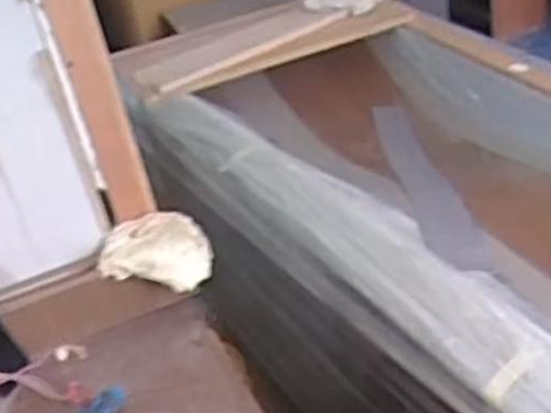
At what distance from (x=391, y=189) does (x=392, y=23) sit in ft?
2.378

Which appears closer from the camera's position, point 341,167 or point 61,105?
point 61,105

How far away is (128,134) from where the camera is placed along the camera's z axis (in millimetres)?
1238

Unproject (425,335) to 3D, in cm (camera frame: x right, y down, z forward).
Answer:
(19.4, 16.6, 102.4)

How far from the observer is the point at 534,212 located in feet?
4.875

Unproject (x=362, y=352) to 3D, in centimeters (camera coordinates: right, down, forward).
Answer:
(13.4, 22.4, 122.3)

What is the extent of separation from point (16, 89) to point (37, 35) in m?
0.084

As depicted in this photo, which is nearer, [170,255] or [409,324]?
[409,324]

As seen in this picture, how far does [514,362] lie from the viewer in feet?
3.090

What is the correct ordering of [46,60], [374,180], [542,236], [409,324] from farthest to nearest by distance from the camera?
[374,180] > [542,236] > [46,60] > [409,324]

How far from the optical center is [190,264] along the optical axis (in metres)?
1.261

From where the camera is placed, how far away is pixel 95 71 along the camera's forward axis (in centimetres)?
119.1

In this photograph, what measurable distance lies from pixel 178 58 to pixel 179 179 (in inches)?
18.81

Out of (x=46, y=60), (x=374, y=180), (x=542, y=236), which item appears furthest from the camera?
(x=374, y=180)

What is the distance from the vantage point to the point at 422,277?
1.113m

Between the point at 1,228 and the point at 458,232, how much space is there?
2.400 feet

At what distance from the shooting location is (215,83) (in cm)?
207.2

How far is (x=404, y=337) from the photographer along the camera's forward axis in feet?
3.487

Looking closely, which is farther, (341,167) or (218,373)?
(341,167)

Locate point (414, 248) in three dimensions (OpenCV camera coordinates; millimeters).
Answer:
(216, 65, 1238)

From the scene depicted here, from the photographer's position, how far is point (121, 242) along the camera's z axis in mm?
1283

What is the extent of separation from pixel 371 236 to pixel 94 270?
43.2cm

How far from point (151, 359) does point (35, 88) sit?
1.393ft
